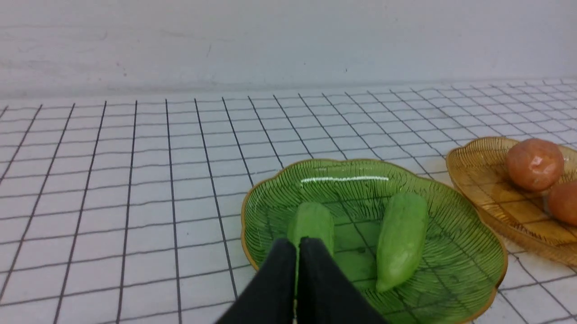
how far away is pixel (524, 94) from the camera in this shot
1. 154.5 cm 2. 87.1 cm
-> 2.
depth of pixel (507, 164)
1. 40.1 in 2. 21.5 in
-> 2.
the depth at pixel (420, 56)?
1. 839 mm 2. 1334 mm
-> 1.
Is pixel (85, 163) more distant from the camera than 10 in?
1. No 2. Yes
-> 2.
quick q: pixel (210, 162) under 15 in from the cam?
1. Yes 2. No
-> 2.
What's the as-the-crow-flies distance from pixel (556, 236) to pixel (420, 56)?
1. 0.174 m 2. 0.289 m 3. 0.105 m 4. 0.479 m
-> 4.
